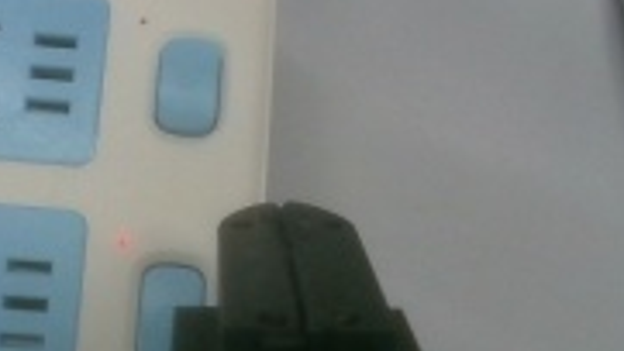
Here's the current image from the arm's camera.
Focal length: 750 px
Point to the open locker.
not in the image
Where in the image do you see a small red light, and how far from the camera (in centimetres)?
(x=122, y=239), 13.0 cm
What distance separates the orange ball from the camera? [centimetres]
not in this picture
